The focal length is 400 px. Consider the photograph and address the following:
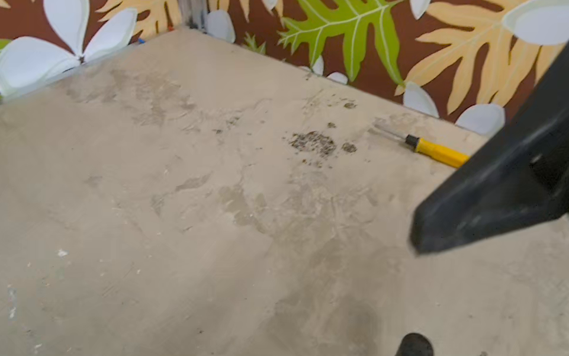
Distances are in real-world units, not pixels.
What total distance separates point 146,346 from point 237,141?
0.248 meters

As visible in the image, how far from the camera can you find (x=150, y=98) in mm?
552

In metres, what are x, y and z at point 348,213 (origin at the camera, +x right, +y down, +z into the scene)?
(0.069, 0.035, 0.411)

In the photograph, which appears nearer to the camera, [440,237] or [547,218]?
[440,237]

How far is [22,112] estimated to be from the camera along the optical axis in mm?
513

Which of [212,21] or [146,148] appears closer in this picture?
[146,148]

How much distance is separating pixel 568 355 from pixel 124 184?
0.437m

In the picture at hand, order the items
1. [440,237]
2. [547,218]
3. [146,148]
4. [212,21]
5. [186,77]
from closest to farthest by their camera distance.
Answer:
1. [440,237]
2. [547,218]
3. [146,148]
4. [186,77]
5. [212,21]

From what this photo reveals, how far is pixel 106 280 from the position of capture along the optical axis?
346 mm

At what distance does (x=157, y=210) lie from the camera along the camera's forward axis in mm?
405

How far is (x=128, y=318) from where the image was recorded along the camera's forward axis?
1.054 ft

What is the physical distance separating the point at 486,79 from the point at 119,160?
0.497m

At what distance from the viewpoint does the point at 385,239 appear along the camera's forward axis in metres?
0.385

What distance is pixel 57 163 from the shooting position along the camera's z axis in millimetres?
450

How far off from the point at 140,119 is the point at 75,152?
0.267 feet

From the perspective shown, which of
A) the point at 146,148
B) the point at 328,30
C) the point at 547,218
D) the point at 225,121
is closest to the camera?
the point at 547,218

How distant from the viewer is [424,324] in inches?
12.48

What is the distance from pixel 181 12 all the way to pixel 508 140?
0.778 meters

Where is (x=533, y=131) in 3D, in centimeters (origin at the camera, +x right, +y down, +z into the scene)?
(6.1, -1.1, 9.0)

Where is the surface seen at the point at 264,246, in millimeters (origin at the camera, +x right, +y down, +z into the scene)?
(-16, 60, 376)

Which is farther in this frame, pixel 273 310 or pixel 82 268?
pixel 82 268

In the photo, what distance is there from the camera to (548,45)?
489 millimetres

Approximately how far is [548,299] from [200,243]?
0.327m
